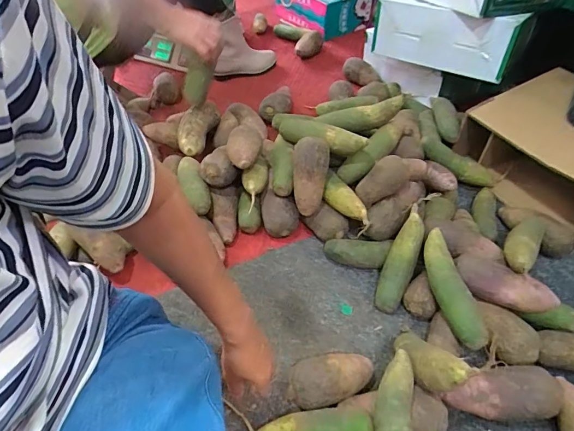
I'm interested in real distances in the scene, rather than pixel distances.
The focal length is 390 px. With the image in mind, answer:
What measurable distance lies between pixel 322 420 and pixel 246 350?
0.173 meters

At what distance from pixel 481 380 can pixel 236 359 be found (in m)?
0.387

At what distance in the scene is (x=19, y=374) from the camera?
0.202 m

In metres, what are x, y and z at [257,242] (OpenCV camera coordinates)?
(-0.066, 0.060, 0.861)

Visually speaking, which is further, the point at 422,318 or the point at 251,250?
the point at 251,250

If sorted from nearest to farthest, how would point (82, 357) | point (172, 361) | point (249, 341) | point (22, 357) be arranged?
point (22, 357) < point (82, 357) < point (172, 361) < point (249, 341)

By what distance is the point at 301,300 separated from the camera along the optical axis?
0.759 metres

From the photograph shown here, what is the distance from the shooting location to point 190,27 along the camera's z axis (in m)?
0.814

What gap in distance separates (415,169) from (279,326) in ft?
1.312

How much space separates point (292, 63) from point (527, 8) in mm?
742

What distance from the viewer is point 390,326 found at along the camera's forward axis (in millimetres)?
712

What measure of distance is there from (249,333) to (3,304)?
0.327m

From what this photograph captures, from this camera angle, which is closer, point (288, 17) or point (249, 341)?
point (249, 341)

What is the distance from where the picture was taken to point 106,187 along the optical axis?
0.246 m

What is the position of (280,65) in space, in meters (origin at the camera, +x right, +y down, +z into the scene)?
(-0.024, -0.546, 1.406)

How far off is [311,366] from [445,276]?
27.4 cm

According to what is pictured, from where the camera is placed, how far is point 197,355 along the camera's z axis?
0.355 m

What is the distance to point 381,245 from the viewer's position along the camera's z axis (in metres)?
0.784

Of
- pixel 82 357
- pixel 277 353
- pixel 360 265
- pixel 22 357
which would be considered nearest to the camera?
pixel 22 357

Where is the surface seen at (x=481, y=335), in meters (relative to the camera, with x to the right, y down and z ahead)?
(0.307, 0.188, 0.607)

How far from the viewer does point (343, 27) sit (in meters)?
1.512

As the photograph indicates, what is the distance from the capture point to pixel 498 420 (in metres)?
0.598

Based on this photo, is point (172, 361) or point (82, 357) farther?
point (172, 361)
